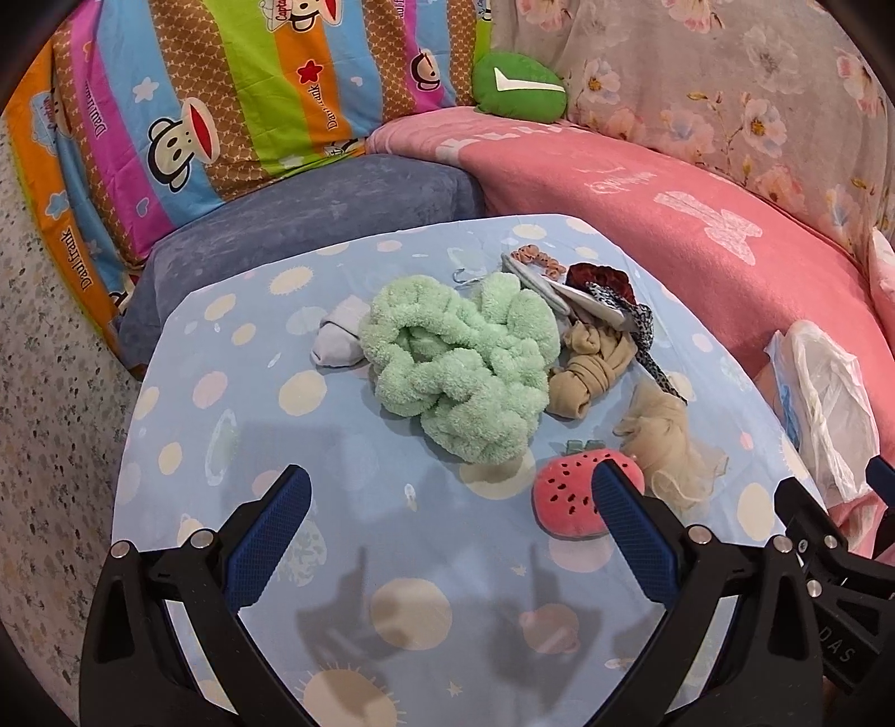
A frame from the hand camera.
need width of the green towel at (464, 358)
It's about 12.4 cm across.
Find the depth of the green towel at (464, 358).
I'd estimate 21.4 cm.
